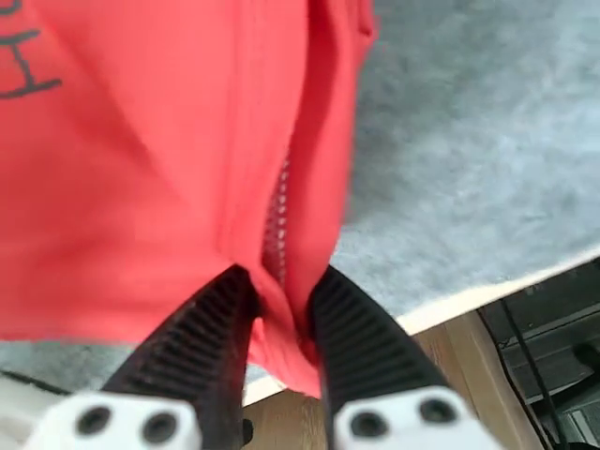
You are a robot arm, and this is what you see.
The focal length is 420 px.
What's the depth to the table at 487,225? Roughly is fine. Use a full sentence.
The table at 487,225 sits 15 cm from the camera.

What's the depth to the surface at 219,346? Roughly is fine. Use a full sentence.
The surface at 219,346 sits 10 cm from the camera.

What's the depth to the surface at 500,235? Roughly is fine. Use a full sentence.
The surface at 500,235 sits 15 cm from the camera.

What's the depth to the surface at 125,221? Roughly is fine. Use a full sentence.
The surface at 125,221 sits 15 cm from the camera.

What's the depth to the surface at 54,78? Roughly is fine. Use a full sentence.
The surface at 54,78 sits 13 cm from the camera.

